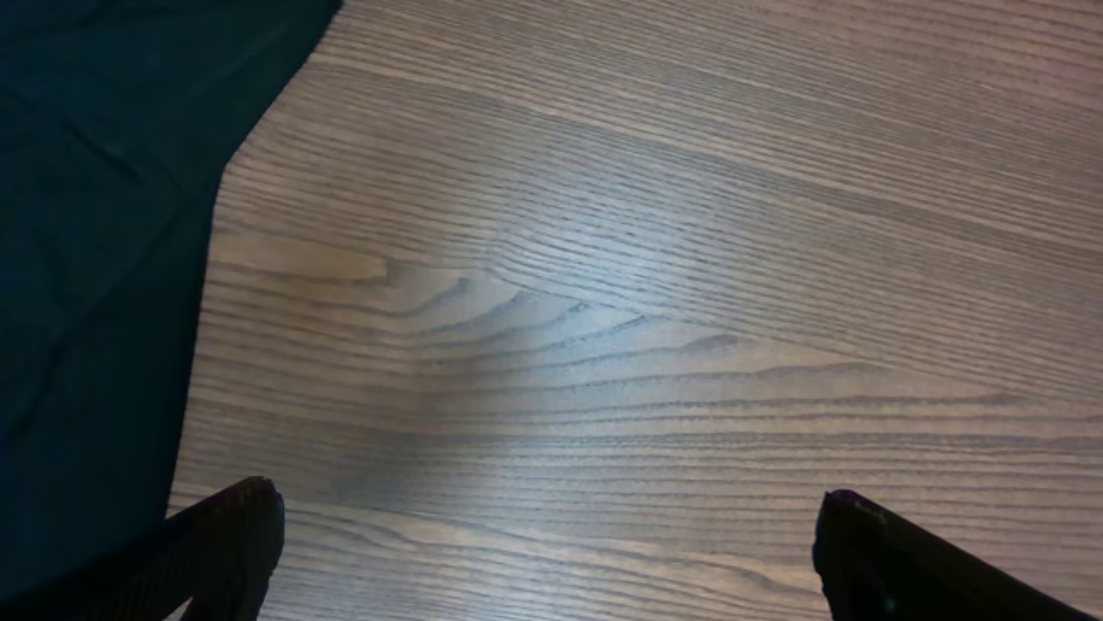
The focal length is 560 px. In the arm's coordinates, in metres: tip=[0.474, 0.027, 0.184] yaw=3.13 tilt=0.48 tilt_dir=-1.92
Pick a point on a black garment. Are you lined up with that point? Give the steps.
Black garment: at (143, 80)
Going straight down, the gripper lands at: (487, 375)
Gap right in the image ≈ -0.155 m
Gap up in the image ≈ 0.133 m
Image right, in the arm's axes = (cos(yaw), sin(yaw)) = (cos(3.13), sin(3.13)) = (-1.000, 0.012)
Image up, in the arm's axes = (-sin(yaw), cos(yaw)) = (-0.012, -1.000)
Move = gap right · image right + gap up · image up = -0.155 · (-1.000, 0.012) + 0.133 · (-0.012, -1.000) = (0.153, -0.135) m
New position = tip + move = (0.474, 0.027) + (0.153, -0.135) = (0.627, -0.108) m
Distance to move = √(0.153² + (-0.135)²) = 0.204 m
Lined up (within 0.02 m)? 0.204 ≥ 0.02, so no
